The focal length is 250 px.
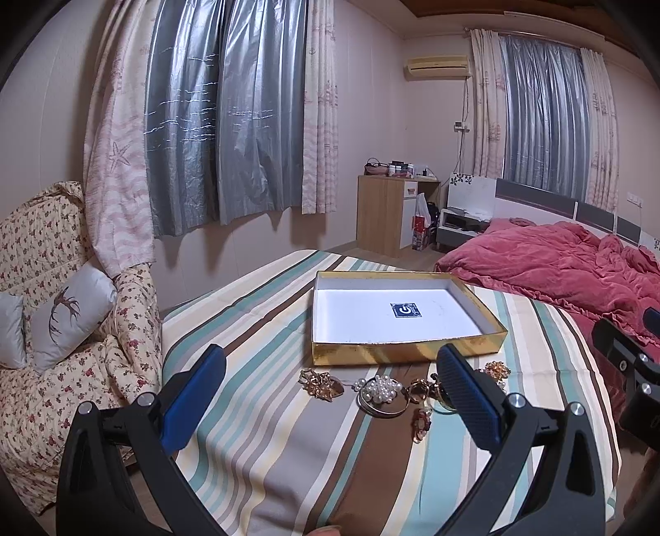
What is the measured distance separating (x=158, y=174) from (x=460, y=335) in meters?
1.448

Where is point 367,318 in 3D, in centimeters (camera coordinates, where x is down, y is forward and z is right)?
(7.6, 44.3, 6.8)

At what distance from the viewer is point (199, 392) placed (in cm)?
8.3

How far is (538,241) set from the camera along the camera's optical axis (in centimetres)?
110.5

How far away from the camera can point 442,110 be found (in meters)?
2.279

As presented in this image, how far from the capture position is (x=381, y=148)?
2.445 meters

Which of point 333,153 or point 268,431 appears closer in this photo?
point 268,431

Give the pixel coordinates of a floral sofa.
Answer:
[50,371]

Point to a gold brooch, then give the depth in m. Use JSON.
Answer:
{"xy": [323, 384], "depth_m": 0.306}

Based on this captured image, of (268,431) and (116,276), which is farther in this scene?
(116,276)

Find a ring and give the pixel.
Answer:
(382,388)

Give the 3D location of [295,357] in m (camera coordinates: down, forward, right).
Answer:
(0.118, 0.354, -0.048)

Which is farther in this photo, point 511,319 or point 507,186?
point 507,186

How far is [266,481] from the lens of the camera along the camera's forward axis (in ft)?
0.603

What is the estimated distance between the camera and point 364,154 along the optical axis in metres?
2.282

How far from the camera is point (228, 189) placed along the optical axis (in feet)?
4.373

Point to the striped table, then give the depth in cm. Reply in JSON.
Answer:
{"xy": [289, 454], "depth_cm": 21.2}

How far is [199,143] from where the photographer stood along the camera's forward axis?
119.0 centimetres

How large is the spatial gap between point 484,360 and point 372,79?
2714 millimetres

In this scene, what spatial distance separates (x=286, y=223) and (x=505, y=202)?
2.203 m

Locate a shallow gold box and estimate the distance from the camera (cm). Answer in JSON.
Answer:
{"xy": [408, 353], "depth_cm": 33.0}

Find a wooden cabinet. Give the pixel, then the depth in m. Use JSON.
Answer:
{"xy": [384, 210], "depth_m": 2.256}

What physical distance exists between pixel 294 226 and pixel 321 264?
134.1 cm
